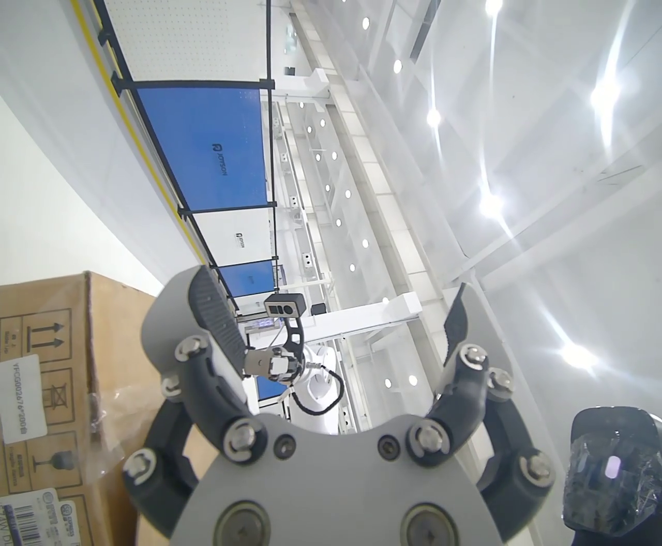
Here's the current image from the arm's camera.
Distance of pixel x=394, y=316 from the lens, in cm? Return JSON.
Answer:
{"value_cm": 538.0}
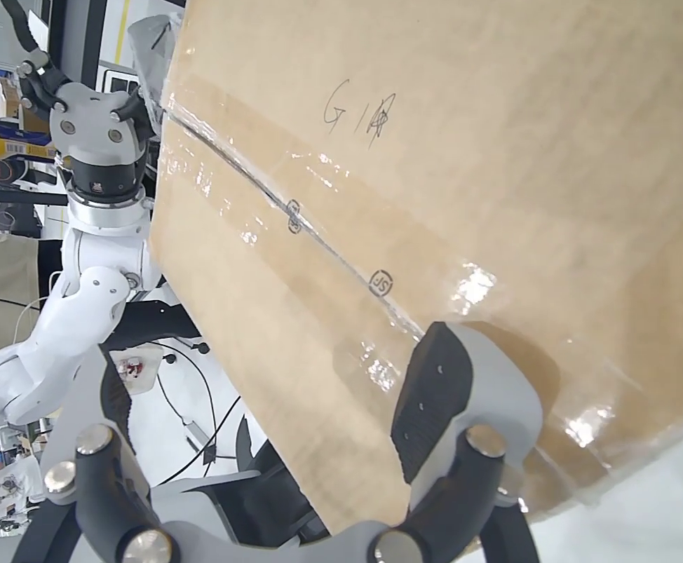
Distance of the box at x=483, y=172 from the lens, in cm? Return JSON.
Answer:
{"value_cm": 12.2}
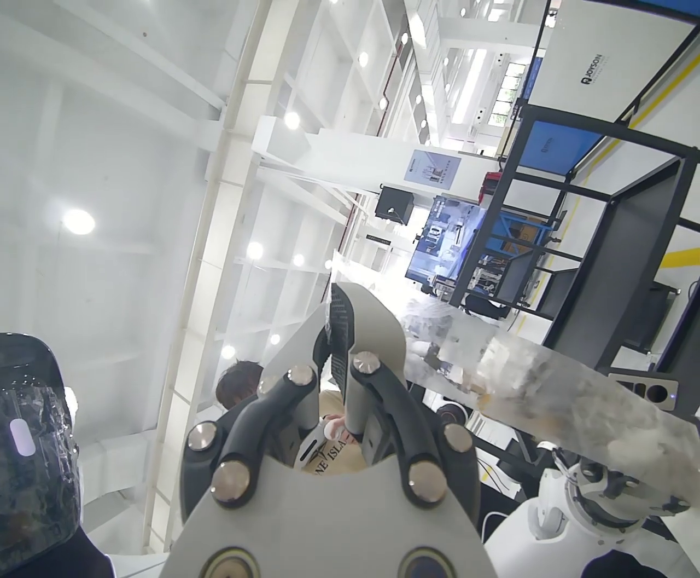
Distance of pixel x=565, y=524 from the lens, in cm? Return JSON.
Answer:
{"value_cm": 27.0}
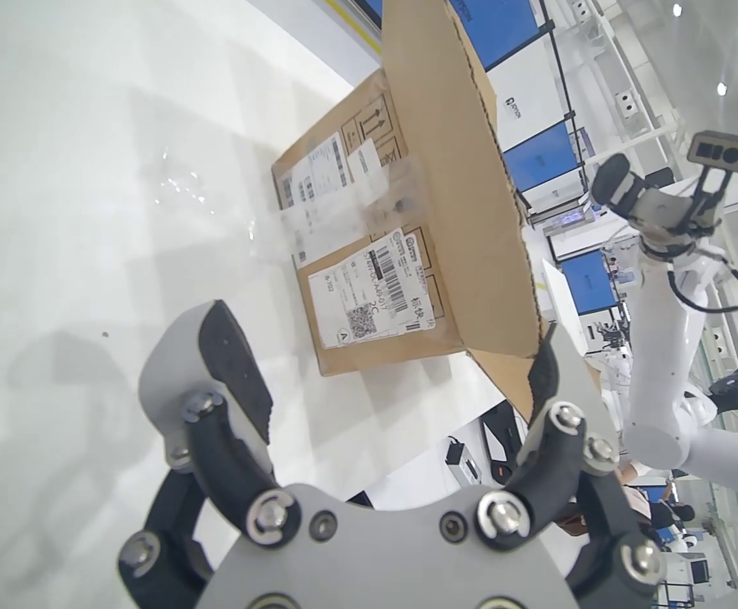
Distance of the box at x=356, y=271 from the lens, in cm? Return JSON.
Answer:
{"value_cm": 27.6}
